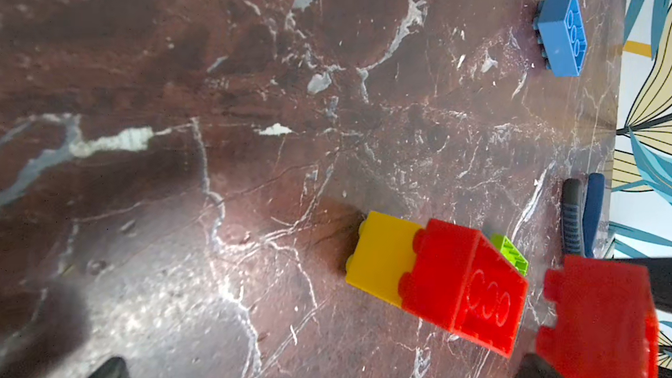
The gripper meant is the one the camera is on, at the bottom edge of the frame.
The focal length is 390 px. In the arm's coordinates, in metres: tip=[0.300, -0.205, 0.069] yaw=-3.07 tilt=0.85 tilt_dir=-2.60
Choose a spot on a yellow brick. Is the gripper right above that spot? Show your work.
Yellow brick: at (383, 259)
Going straight down, the gripper lands at: (211, 297)
Gap right in the picture ≈ 0.067 m
Gap up in the picture ≈ 0.000 m
Picture right, in the arm's axes = (cos(yaw), sin(yaw)) = (cos(-3.07), sin(-3.07)) = (-0.997, -0.072)
Picture up, in the arm's axes = (-sin(yaw), cos(yaw)) = (0.072, -0.997)
Move = gap right × picture right + gap up × picture up = 0.067 × (-0.997, -0.072) + 0.000 × (0.072, -0.997) = (-0.067, -0.005) m
New position = tip + move = (0.300, -0.205) + (-0.067, -0.005) = (0.233, -0.210) m
Length of the move = √((-0.067)² + (-0.005)²) = 0.067 m
Lined up (within 0.02 m)? 0.067 ≥ 0.02, so no
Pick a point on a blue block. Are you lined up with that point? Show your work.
Blue block: at (561, 29)
Going straight down, the gripper lands at: (211, 297)
Gap right in the picture ≈ 0.285 m
Gap up in the picture ≈ 0.112 m
Picture right, in the arm's axes = (cos(yaw), sin(yaw)) = (cos(-3.07), sin(-3.07)) = (-0.997, -0.072)
Picture up, in the arm's axes = (-sin(yaw), cos(yaw)) = (0.072, -0.997)
Move = gap right × picture right + gap up × picture up = 0.285 × (-0.997, -0.072) + 0.112 × (0.072, -0.997) = (-0.276, -0.132) m
New position = tip + move = (0.300, -0.205) + (-0.276, -0.132) = (0.024, -0.337) m
Length of the move = √((-0.276)² + (-0.132)²) = 0.306 m
Lined up (within 0.02 m)? 0.306 ≥ 0.02, so no
